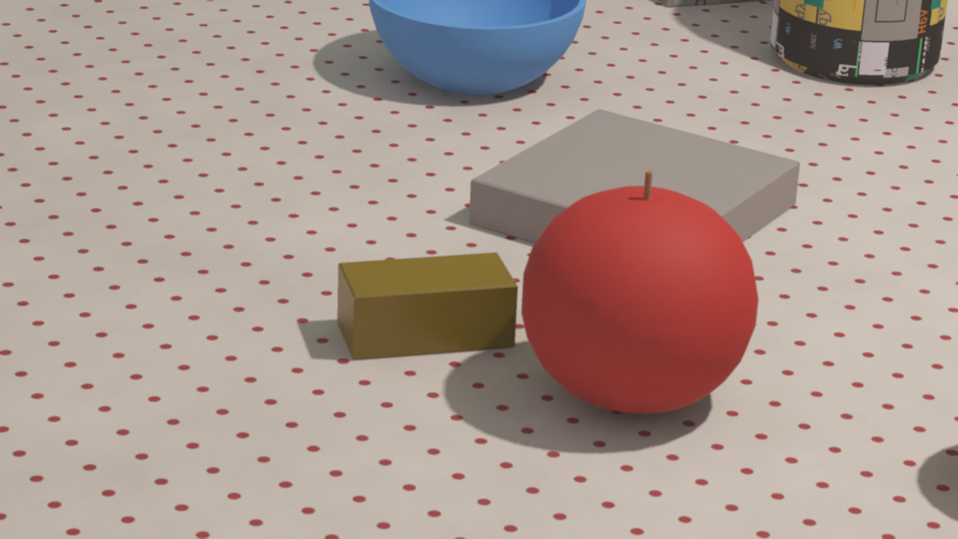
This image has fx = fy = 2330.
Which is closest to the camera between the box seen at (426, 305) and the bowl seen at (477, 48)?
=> box
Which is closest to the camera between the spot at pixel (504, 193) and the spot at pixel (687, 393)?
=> spot at pixel (687, 393)
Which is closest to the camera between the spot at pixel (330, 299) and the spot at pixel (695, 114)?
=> spot at pixel (330, 299)
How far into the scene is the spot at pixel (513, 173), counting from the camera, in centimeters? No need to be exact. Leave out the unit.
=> 96
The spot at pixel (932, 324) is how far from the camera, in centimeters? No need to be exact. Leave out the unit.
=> 90
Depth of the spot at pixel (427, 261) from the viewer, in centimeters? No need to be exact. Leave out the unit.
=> 87
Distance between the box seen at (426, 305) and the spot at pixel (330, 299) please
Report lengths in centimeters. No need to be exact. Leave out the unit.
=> 6
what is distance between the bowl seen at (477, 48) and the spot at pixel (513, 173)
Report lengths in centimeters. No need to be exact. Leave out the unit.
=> 12
